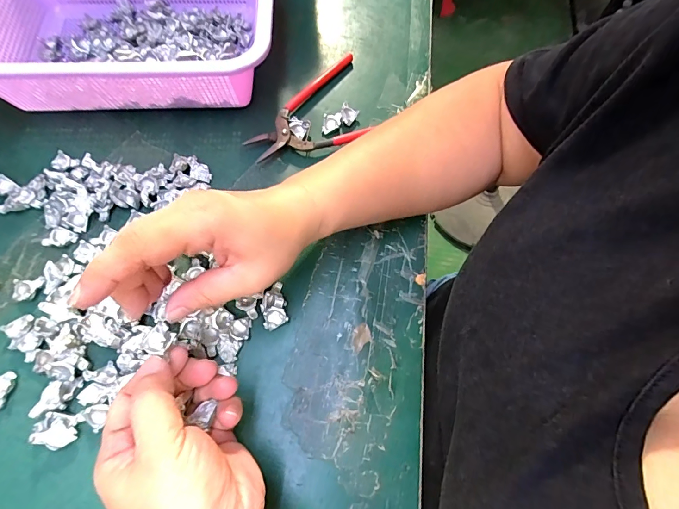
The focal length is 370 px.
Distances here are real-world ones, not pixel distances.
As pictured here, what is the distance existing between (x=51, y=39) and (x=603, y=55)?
0.469 m

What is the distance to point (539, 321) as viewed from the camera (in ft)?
0.587

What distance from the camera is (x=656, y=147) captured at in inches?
6.57

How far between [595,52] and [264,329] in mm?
277

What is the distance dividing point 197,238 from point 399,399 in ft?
0.582

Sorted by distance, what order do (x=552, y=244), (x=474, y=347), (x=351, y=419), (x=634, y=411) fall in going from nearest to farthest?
1. (x=634, y=411)
2. (x=552, y=244)
3. (x=474, y=347)
4. (x=351, y=419)

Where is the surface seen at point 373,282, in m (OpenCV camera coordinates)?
(0.028, 0.023, 0.297)

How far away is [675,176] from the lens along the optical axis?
6.08 inches

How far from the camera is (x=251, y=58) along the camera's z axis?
0.285 m

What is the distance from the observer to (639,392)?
0.462ft

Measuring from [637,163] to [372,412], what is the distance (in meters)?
0.212

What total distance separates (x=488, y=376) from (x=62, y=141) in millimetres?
395

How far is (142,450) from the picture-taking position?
173 mm

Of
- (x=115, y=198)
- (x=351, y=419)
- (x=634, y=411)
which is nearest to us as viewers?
(x=634, y=411)

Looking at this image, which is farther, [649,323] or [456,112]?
[456,112]

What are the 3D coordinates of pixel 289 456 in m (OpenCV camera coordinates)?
(-0.034, 0.136, 0.250)

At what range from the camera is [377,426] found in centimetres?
25.8

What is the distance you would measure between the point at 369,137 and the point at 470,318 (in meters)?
0.152

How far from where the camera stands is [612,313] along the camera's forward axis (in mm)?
156

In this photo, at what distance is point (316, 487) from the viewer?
0.242 m

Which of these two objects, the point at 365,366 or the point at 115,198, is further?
the point at 115,198

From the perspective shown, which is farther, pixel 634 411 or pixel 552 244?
pixel 552 244

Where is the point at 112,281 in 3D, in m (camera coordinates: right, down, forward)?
(-0.109, 0.013, 0.177)
